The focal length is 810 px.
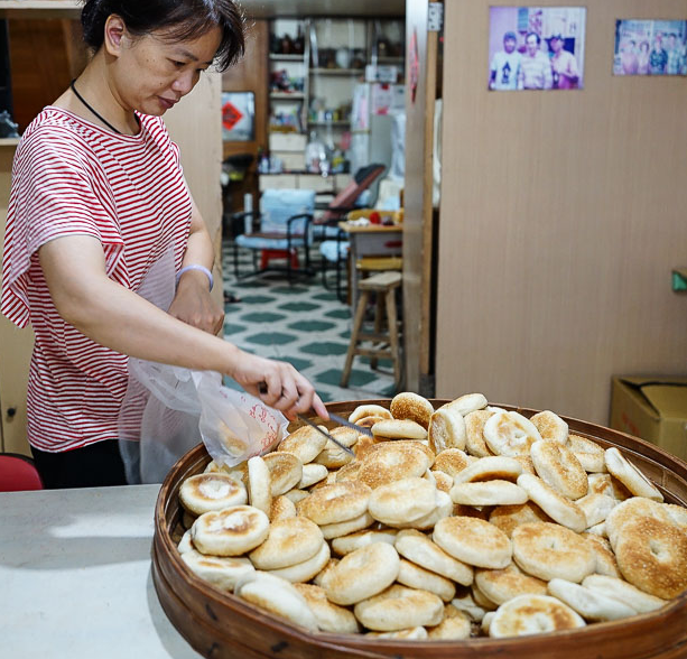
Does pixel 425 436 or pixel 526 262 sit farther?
pixel 526 262

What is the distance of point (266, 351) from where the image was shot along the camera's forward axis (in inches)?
215

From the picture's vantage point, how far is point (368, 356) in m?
5.03

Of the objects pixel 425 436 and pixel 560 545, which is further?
pixel 425 436

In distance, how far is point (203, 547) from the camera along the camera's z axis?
1.04 m

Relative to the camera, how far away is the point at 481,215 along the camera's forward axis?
11.2 feet

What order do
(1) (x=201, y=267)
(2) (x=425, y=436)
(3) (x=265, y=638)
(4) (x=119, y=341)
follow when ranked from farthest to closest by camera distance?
(1) (x=201, y=267) → (2) (x=425, y=436) → (4) (x=119, y=341) → (3) (x=265, y=638)

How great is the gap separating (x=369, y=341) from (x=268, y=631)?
4478mm

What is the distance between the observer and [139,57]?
1390 mm

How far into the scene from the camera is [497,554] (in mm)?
976

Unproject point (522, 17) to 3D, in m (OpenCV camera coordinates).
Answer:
(0.72, -1.25, 3.24)

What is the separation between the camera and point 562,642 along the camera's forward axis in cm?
83

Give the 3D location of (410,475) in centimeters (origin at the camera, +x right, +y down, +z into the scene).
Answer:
(10, 21, 115)

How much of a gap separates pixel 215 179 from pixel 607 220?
165 centimetres

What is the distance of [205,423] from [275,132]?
9.22 metres

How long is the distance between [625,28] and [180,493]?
2.91 meters

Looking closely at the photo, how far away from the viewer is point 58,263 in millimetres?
1185

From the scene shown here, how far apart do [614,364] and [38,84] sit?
2761 millimetres

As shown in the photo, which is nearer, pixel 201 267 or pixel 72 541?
pixel 72 541

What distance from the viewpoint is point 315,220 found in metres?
7.88

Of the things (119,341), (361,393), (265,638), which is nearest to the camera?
(265,638)

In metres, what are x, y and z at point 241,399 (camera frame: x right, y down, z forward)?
(-0.16, 0.11, 1.29)

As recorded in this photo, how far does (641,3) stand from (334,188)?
22.1ft
